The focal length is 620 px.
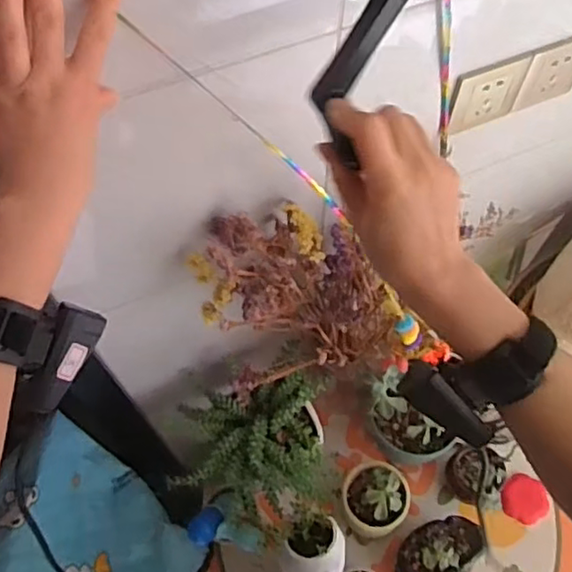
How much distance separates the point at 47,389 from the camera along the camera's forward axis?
1.305 ft

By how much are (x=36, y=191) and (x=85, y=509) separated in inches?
26.17

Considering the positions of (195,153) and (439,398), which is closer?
(439,398)

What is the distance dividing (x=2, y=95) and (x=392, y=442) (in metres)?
0.73

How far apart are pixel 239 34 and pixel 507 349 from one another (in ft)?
2.21

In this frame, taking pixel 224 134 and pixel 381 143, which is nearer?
pixel 381 143

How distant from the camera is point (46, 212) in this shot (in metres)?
0.39

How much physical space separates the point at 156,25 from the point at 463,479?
0.79m

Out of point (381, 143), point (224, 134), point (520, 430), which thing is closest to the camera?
point (381, 143)

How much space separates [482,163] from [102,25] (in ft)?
1.90

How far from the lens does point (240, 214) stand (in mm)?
618

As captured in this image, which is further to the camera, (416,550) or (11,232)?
(416,550)

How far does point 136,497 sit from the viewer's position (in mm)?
938

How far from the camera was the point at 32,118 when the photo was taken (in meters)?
0.38

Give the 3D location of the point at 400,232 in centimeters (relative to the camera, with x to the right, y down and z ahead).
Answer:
(7.2, -3.4, 38.7)

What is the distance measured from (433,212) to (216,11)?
62.0cm

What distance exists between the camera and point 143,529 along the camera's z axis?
3.077 feet

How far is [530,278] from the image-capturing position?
107.9cm

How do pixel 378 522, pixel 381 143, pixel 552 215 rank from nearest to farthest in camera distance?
pixel 381 143 → pixel 378 522 → pixel 552 215

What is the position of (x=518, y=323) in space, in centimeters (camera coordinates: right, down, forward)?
(15.0, 2.4, 39.7)

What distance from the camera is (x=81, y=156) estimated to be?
0.40m

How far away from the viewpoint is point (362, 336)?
2.799 ft

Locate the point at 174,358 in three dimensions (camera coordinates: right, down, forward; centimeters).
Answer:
(-16.7, 10.9, 93.4)
